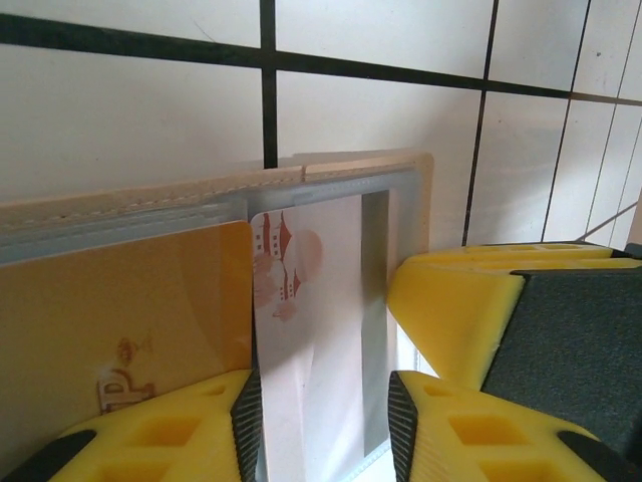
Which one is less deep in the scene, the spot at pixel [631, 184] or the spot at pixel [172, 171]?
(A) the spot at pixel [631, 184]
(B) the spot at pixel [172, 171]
(B)
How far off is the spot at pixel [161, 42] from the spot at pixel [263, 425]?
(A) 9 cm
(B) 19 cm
(A)
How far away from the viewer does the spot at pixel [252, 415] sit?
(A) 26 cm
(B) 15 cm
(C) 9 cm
(C)
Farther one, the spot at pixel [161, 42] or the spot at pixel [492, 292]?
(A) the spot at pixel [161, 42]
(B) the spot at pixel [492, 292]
(B)
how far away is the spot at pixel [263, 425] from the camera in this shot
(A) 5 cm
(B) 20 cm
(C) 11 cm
(C)
